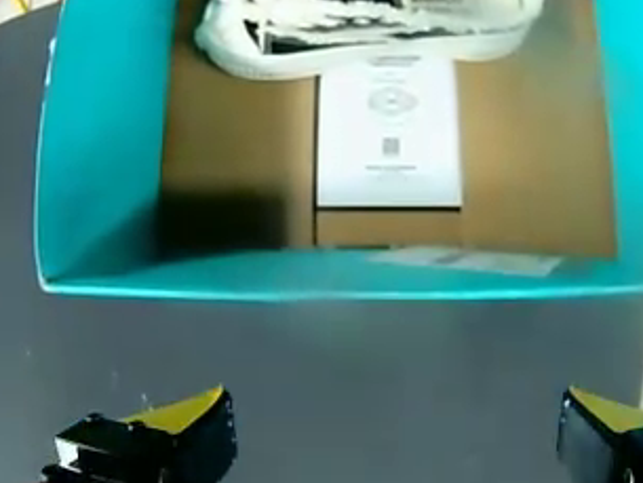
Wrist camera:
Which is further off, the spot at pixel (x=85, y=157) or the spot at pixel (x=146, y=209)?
The spot at pixel (x=146, y=209) is further away.
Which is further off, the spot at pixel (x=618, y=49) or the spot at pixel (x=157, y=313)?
The spot at pixel (x=157, y=313) is further away.
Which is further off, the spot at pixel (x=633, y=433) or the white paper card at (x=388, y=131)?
The white paper card at (x=388, y=131) is further away.
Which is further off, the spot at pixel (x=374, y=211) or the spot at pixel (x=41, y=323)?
The spot at pixel (x=41, y=323) is further away.
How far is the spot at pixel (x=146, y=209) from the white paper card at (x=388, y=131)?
About 206 mm.
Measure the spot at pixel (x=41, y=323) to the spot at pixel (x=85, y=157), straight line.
Somewhere around 247 mm.
